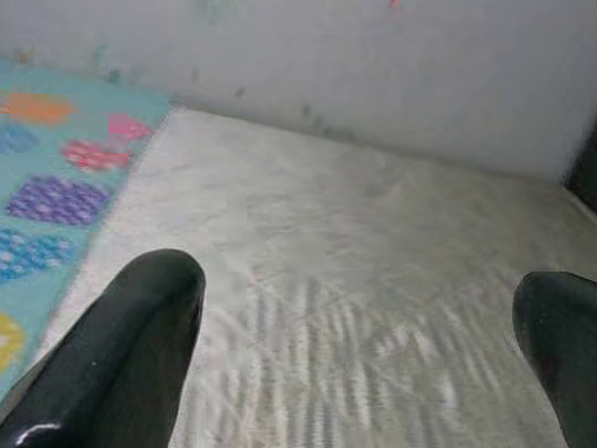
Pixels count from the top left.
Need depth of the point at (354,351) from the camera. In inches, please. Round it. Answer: 26 inches.
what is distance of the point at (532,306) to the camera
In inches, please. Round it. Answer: 4 inches.
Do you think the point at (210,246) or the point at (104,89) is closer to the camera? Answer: The point at (210,246).
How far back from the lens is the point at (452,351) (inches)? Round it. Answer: 28 inches.
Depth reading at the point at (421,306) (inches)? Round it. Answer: 31 inches.
